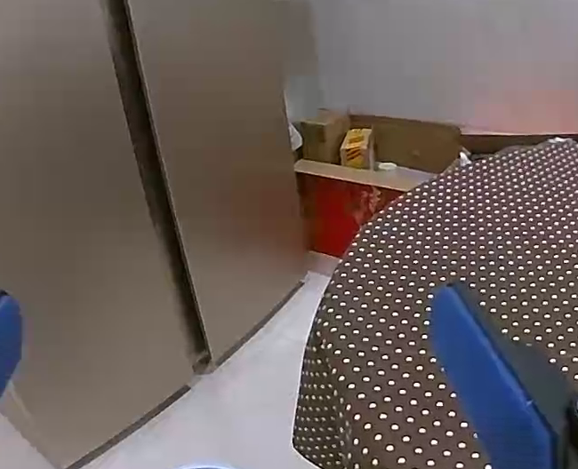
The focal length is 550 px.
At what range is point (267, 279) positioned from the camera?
150.0cm

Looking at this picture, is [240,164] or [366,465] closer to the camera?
[366,465]

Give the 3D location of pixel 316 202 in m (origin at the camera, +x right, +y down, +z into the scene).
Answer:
(0.083, -0.096, 1.681)

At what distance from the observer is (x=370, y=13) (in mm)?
1531

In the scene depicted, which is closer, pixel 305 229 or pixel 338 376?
pixel 338 376

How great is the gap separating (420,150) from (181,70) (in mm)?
852

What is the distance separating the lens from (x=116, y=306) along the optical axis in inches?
42.94

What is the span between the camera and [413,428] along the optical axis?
32.2cm

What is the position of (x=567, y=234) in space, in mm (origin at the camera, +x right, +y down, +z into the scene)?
(266, 10, 475)

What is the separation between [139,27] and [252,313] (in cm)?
82.2

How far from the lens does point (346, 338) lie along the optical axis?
0.403 metres

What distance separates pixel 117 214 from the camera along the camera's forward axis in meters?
1.038

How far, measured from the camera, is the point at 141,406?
1219 millimetres

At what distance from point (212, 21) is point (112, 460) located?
1021 millimetres

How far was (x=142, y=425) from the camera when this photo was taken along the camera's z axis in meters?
1.235

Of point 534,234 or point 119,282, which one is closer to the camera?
point 534,234

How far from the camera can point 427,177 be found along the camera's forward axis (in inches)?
65.59

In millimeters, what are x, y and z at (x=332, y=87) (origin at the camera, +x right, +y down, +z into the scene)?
(147, -480, 1753)

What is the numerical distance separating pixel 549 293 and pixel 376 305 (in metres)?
0.144

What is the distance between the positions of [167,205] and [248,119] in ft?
1.008

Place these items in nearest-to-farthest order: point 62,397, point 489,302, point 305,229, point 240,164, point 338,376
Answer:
point 338,376
point 489,302
point 62,397
point 240,164
point 305,229

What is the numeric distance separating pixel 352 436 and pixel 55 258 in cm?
77.1

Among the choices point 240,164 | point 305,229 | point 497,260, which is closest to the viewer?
point 497,260
